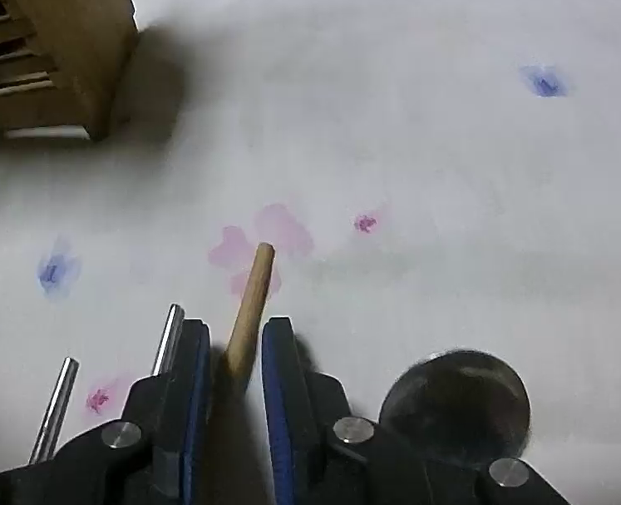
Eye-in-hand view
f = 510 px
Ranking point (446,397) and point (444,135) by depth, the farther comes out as point (444,135).
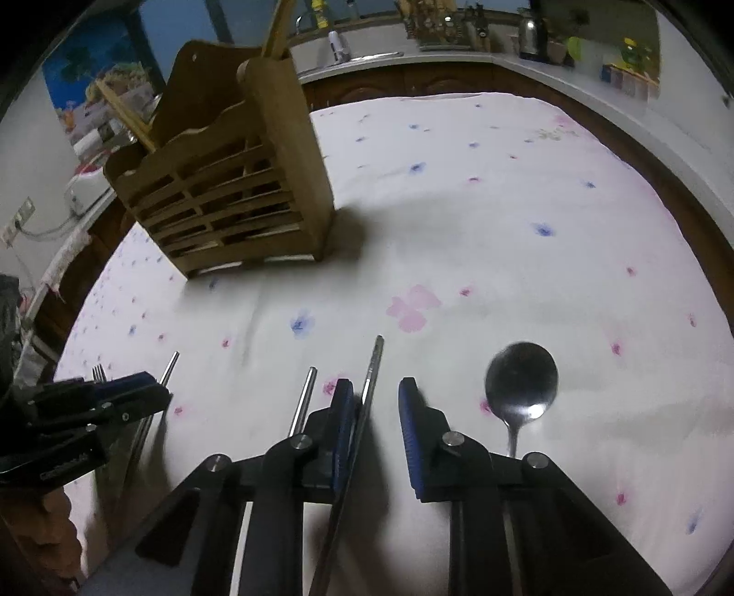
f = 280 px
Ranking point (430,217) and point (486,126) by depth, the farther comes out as point (486,126).
